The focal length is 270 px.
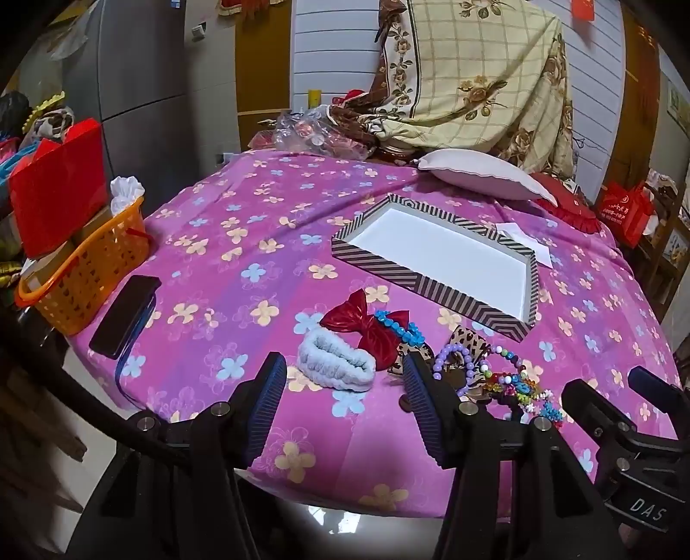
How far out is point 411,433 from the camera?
9.22 inches

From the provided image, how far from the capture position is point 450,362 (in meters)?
0.27

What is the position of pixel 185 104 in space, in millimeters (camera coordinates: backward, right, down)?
(-949, -846, -980)

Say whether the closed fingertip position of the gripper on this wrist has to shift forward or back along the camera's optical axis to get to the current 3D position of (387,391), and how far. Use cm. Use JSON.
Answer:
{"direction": "forward", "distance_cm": 13.9}

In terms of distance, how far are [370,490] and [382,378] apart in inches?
4.92

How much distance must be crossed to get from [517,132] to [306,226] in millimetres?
1010

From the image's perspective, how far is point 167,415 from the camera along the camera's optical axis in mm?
224

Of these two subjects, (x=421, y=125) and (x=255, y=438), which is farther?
(x=421, y=125)

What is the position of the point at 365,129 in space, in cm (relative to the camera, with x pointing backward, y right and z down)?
(-90.4, 8.0, -62.6)

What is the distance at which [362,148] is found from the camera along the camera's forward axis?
91.9 cm

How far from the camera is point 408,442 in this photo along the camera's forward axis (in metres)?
0.23

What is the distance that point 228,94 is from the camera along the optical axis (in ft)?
3.68

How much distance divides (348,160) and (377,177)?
18.7 centimetres

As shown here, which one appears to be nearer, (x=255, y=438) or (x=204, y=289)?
(x=255, y=438)

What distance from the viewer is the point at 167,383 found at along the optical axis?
250 millimetres

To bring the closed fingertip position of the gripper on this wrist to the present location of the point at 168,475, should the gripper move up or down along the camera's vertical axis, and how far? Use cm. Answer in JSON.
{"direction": "down", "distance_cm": 2.1}

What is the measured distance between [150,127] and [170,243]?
0.94 metres

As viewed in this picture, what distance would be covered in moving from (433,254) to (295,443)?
37.1 cm

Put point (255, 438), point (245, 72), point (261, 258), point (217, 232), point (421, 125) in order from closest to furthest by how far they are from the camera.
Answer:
point (255, 438) < point (261, 258) < point (217, 232) < point (421, 125) < point (245, 72)

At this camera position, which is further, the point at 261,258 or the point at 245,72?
the point at 245,72

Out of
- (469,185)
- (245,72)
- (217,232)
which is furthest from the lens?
(245,72)

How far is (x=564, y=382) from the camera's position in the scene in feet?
0.86

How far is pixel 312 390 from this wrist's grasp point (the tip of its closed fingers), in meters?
0.16

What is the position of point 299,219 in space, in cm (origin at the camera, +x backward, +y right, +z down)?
(-48.9, -8.9, -13.5)

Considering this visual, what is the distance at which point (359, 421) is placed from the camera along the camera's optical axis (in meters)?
0.24

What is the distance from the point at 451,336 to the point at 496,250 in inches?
11.39

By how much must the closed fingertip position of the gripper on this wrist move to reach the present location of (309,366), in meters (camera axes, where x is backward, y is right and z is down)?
(-0.124, -0.036, 0.041)
